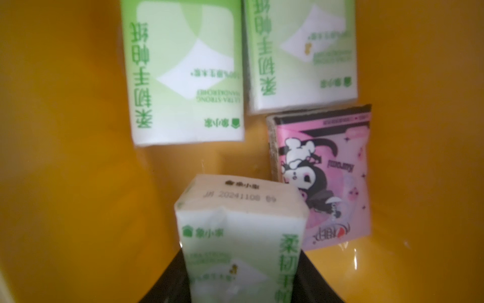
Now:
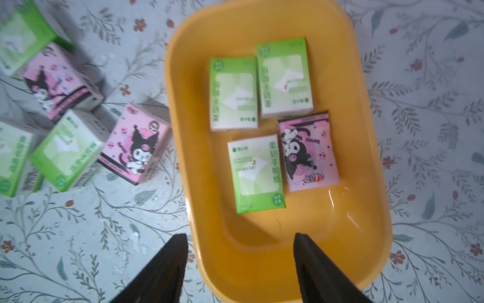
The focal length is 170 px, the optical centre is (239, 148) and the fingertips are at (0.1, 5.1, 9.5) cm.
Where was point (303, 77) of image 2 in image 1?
[344, 29]
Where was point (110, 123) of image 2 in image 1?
out of view
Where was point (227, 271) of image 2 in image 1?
out of view
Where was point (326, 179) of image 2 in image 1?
[352, 232]
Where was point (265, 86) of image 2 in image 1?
[261, 44]
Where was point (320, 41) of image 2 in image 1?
out of view
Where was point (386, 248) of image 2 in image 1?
out of view
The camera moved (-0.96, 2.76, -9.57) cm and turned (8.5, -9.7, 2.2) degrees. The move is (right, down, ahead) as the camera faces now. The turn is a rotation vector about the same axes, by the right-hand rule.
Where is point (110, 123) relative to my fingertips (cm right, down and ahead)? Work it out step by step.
Match in image 1: out of view, so can't triangulate
Estimated depth ≈ 21.6 cm
Right of the camera ≈ -16.6 cm
Down from the camera ≈ -3.1 cm
Offset = (right, down, depth) - fingertips = (-16.6, -3.1, 21.6) - (0.1, 5.1, 9.5) = (-16.7, -8.2, 12.1) cm
Between the fingers? no
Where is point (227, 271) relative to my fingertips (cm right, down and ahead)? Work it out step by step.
Match in image 1: out of view, so can't triangulate
Estimated depth ≈ 16.6 cm
Right of the camera ≈ -1.2 cm
Down from the camera ≈ 11.2 cm
Offset = (right, down, depth) - fingertips = (-1.2, 11.2, 16.6) - (0.1, 5.1, 9.5) = (-1.3, 6.1, 7.1) cm
Between the fingers? no
